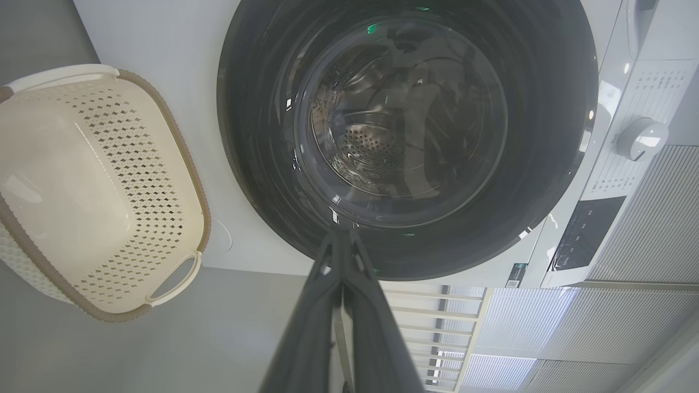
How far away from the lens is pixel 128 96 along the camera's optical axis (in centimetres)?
33.5

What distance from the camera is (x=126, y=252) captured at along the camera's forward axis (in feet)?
1.372

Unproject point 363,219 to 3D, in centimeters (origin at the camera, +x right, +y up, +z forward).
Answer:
(2.5, -4.6, 42.9)

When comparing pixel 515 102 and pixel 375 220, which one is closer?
pixel 515 102

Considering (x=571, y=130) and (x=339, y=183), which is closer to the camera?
(x=571, y=130)

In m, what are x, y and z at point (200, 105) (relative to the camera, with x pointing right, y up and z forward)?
(-0.212, 0.123, 0.378)

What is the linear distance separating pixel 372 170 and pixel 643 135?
13.34 inches

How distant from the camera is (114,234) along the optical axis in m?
0.422

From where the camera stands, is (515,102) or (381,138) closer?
(515,102)

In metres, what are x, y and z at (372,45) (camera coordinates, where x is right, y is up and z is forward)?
(0.030, 0.178, 0.322)

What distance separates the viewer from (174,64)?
352mm

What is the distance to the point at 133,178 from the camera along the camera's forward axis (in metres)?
0.423

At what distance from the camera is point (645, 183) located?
13.49 inches

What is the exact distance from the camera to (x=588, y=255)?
1.375 feet

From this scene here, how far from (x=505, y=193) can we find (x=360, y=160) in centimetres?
20.5

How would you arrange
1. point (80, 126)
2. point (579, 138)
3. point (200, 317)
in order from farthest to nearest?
point (200, 317)
point (80, 126)
point (579, 138)

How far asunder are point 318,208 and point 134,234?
0.320 m

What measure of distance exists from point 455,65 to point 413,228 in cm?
23.4

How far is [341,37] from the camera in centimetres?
31.5

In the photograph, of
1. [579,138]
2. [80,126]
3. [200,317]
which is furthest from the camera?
[200,317]

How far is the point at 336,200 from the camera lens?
424 mm

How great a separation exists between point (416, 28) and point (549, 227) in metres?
0.343

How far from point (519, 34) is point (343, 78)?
0.654ft
